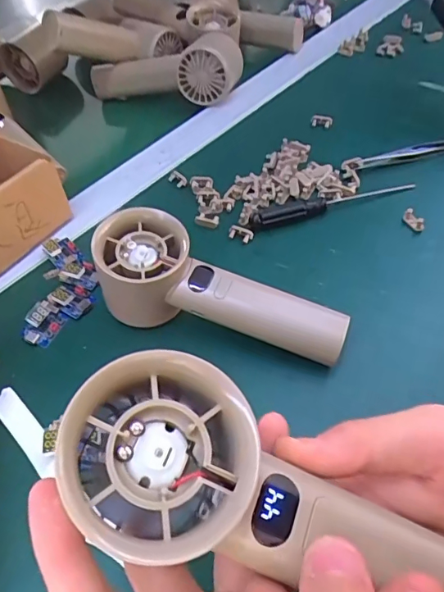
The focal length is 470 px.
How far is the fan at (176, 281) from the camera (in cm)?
29.0
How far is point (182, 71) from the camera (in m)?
0.46
